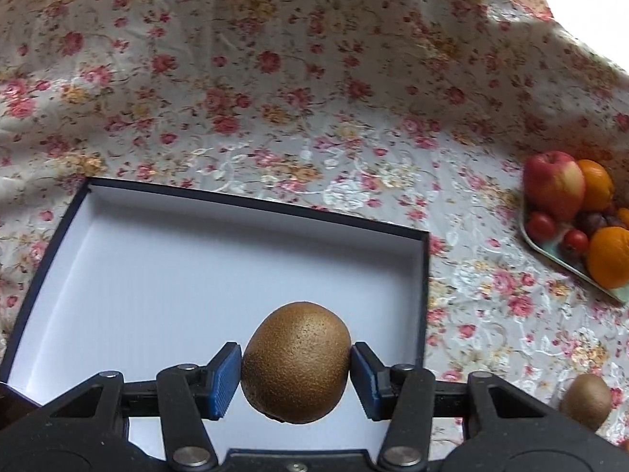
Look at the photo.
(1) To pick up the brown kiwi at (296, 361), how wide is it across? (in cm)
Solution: approximately 4.1 centimeters
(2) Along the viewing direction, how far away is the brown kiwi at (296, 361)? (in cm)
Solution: approximately 12.8 centimeters
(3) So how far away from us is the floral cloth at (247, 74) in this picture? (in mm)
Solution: approximately 354 millimeters
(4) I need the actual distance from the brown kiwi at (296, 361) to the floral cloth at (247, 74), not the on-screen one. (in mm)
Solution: approximately 340 millimeters
